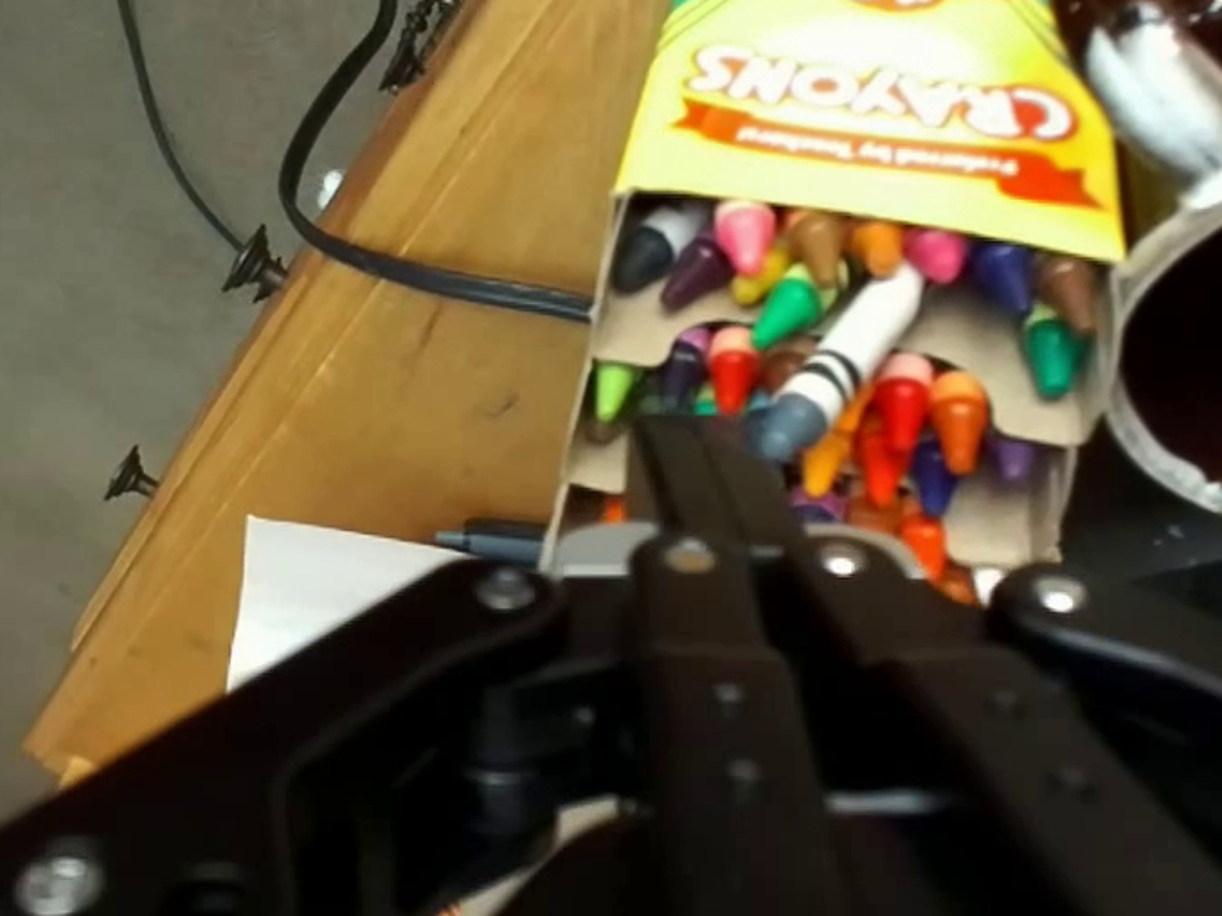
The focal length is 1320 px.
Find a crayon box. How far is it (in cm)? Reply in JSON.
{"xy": [861, 94], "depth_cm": 21.7}
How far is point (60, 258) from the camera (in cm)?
159.6
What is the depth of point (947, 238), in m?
0.194
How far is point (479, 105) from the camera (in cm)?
30.8
